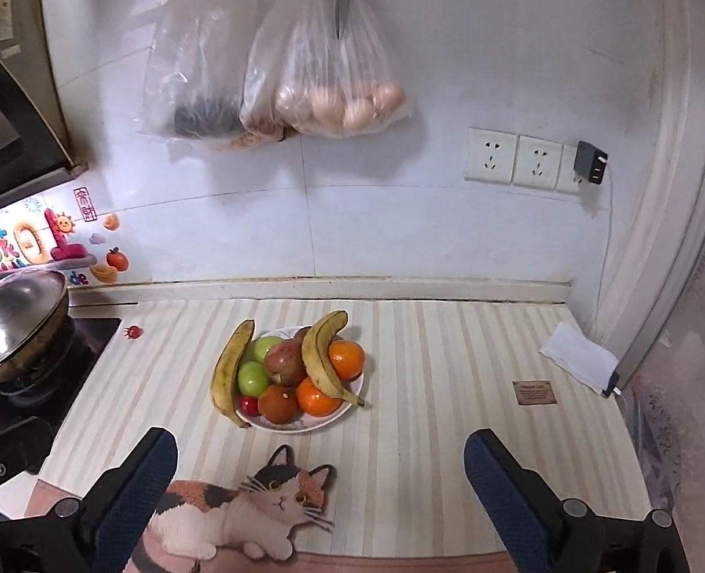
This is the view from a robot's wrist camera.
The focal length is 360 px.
Depth estimate for point 148,544, please. Roughly is fine.
Answer:
31 centimetres
Say the depth of point 538,518. Roughly is fine.
Answer:
6 centimetres
How far into the scene is point 506,517, counting from the camera? Roughly is fine.
Answer:
8 centimetres
How far away does point 21,245 sit from the point where this was shot? Roughly is fine.
Answer:
62 centimetres
In this image, is point 210,419 over 30 centimetres away from the camera? Return a boolean.
Answer:
True
Point 21,245 and point 538,518: distance? Roughly is fine.
Answer:
107 centimetres
So how far away from us is point 66,348 in this picture? Roughly is fine.
Answer:
53 centimetres
